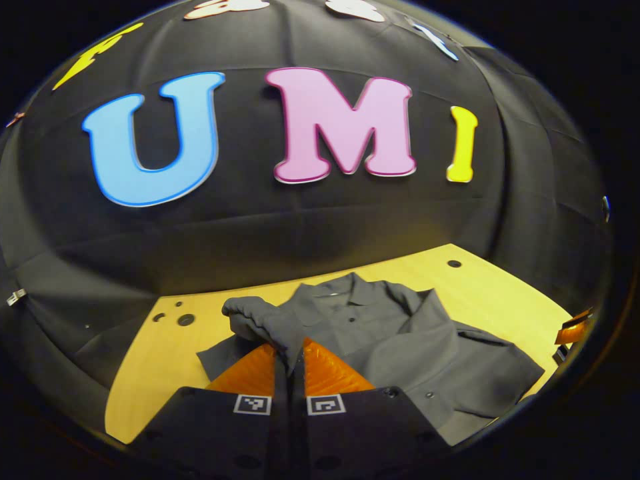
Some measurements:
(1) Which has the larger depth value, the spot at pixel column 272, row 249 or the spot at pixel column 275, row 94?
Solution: spot at pixel column 272, row 249
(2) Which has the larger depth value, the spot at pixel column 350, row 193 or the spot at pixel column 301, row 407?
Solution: spot at pixel column 350, row 193
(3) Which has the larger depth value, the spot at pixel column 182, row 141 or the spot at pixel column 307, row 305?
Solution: spot at pixel column 307, row 305
